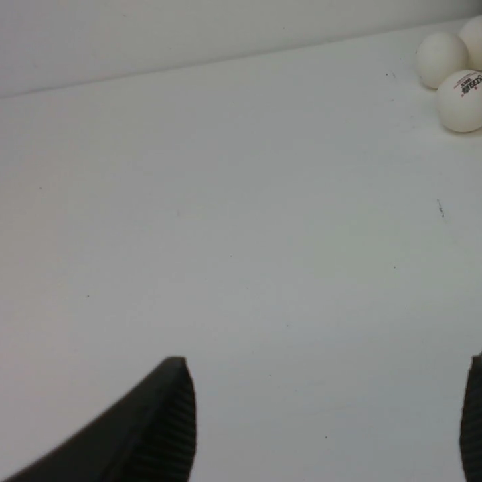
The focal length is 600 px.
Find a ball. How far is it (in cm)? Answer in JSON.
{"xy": [466, 92], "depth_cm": 39.2}
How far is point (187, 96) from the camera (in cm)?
51.7
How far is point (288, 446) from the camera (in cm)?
26.1
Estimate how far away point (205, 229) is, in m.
0.379
